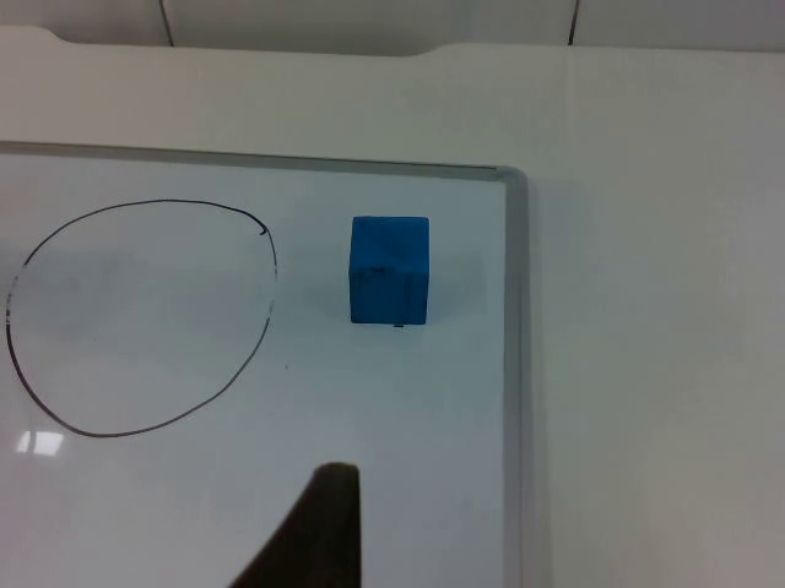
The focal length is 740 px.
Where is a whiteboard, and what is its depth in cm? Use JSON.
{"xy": [142, 305], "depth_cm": 50.6}
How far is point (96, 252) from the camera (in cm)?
54.0
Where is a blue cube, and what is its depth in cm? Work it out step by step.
Location: (388, 257)
Endpoints: (389, 217), (389, 324)
Span in pixels = 324 - 217 = 107 px
Actual span: about 6.9 cm
Distance = focal length * actual span / span in pixels = 740 * 6.9 / 107 = 47.7 cm
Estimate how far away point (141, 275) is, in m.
0.525
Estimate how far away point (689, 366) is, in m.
0.470
